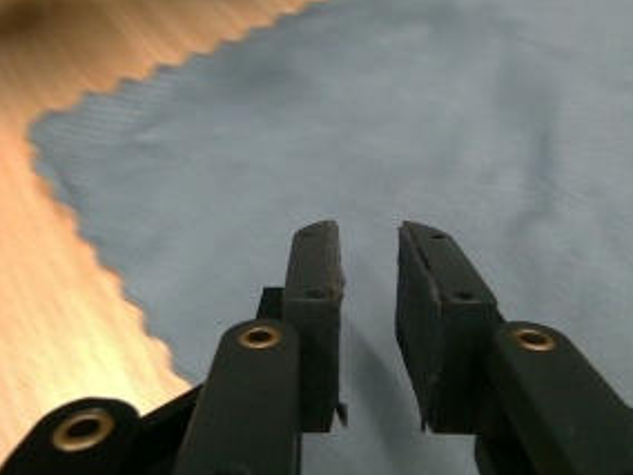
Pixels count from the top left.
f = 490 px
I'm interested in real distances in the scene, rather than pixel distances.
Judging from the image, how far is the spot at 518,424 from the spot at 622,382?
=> 8cm
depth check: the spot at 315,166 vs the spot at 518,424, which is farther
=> the spot at 315,166
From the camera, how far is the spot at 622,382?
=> 12cm
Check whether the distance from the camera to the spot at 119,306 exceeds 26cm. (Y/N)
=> N
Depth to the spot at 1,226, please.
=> 16cm
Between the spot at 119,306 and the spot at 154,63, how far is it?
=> 10cm
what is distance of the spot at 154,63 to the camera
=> 19cm
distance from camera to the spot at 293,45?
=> 19cm
